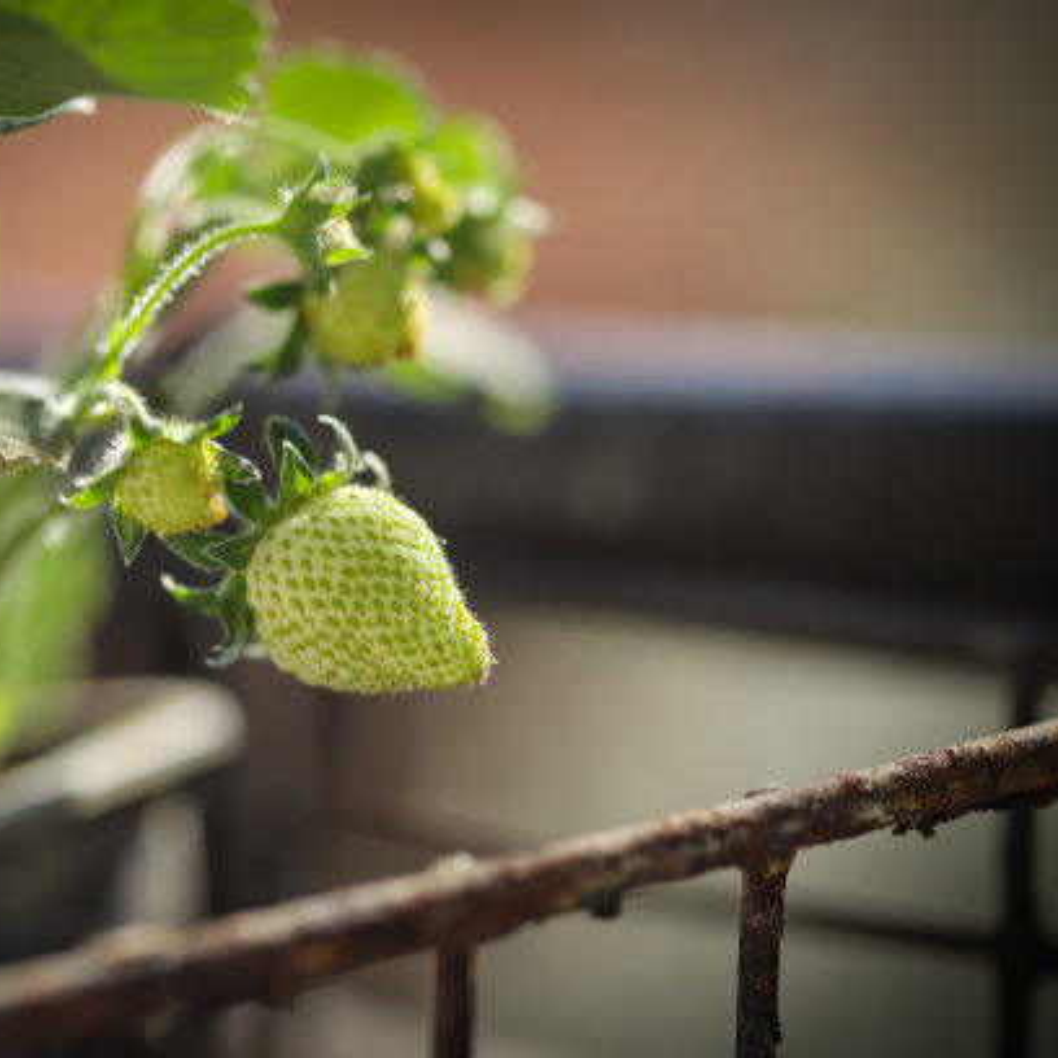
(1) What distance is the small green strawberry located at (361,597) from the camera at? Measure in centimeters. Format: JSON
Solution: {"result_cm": 19.6}
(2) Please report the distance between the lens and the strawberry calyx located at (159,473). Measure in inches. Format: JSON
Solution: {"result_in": 7.7}
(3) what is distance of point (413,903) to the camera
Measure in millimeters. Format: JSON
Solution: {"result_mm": 175}
